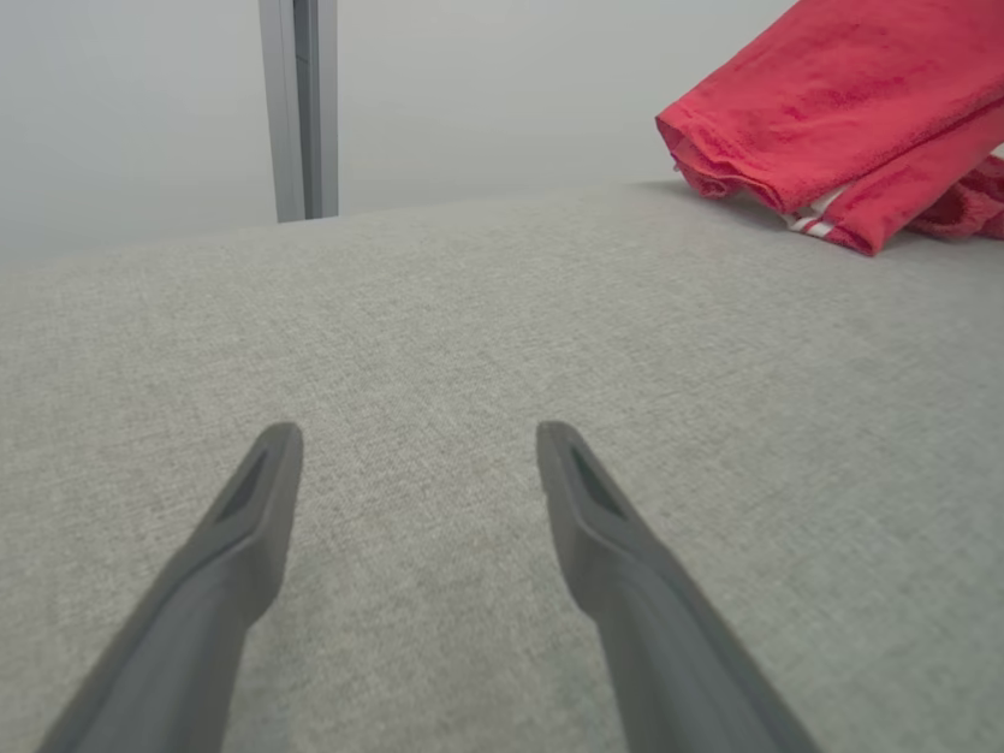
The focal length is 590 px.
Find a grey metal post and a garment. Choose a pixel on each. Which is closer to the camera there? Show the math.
Grey metal post: at (297, 71), depth ~ 52.2 cm
Garment: at (874, 106), depth ~ 30.0 cm
Depths: 30.0 < 52.2
Answer: garment
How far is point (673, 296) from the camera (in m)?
0.228
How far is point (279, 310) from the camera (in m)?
0.210
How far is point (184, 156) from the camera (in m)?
0.500
